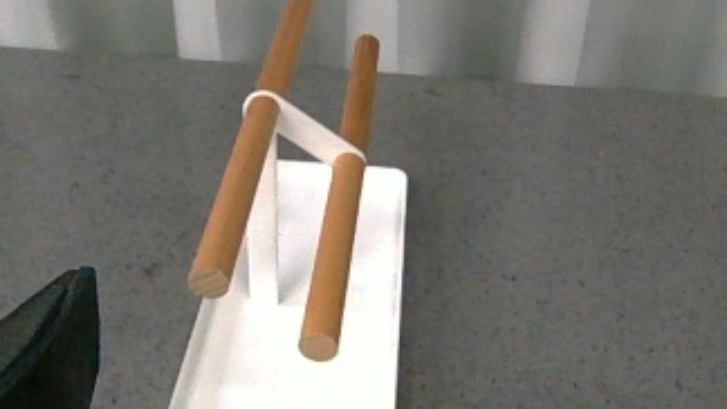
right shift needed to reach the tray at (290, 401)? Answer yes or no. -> No.
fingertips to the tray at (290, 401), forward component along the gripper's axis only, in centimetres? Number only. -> 22.9
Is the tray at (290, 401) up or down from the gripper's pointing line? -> down
